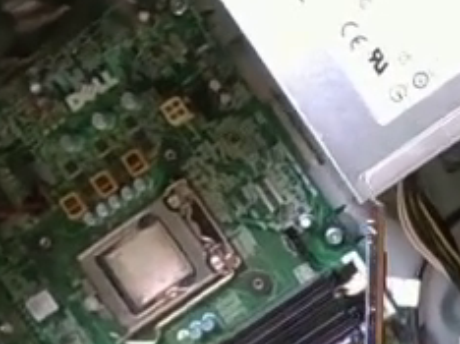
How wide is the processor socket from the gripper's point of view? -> approx. 6.8 cm
